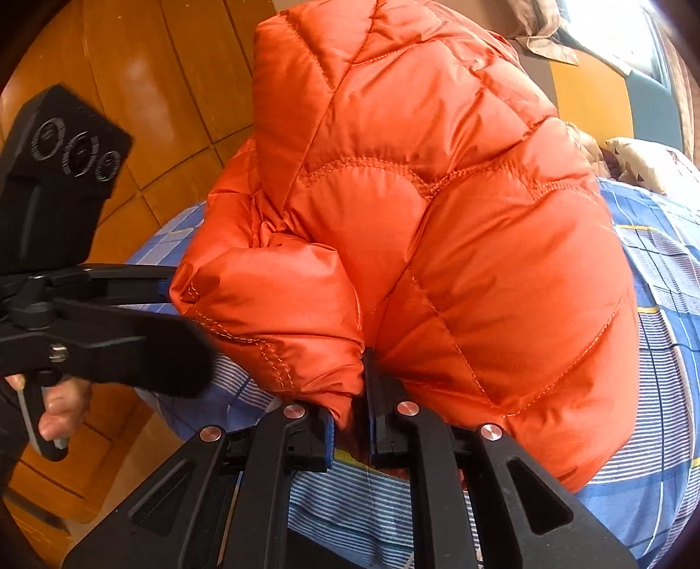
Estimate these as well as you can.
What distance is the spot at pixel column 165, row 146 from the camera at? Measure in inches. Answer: 29
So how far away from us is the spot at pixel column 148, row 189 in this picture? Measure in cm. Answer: 74
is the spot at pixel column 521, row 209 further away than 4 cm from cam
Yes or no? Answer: Yes.
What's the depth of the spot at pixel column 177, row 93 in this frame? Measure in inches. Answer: 28
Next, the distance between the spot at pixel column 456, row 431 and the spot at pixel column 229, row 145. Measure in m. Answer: 1.30
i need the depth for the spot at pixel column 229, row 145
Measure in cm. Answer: 100
